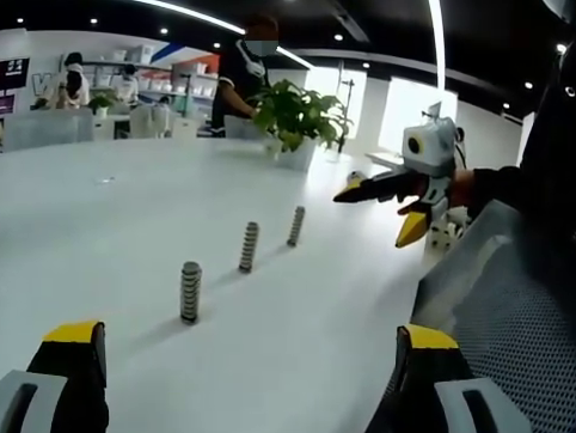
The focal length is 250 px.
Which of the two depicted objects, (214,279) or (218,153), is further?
(218,153)

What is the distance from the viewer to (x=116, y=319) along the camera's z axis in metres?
0.164

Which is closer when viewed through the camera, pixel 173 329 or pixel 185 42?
pixel 173 329

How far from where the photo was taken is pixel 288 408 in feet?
0.458

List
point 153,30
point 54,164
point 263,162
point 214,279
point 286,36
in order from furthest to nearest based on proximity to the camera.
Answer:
point 286,36
point 153,30
point 263,162
point 54,164
point 214,279

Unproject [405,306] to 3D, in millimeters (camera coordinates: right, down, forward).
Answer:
(151, 113, 280)

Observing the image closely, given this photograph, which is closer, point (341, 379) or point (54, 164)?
point (341, 379)

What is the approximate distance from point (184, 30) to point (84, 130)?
452.3cm

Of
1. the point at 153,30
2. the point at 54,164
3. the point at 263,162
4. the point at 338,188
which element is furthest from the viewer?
the point at 153,30

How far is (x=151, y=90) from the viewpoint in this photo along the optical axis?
3.797 metres

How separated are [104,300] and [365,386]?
0.239 m

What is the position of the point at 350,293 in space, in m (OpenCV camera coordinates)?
(0.076, 0.092, 0.287)

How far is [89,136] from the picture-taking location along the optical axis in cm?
83.8

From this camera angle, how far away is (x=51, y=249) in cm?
20.1

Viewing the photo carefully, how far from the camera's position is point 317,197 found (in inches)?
25.34

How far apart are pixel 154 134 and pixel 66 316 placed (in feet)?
9.942

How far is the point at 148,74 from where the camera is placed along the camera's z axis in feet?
12.153

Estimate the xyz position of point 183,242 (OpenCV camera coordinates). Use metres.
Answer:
(-0.135, 0.034, 0.307)

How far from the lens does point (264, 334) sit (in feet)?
0.666

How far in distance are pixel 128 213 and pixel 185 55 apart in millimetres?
5158

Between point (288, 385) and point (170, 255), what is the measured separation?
0.655ft

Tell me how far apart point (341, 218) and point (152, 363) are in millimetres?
452

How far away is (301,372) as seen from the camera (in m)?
0.173
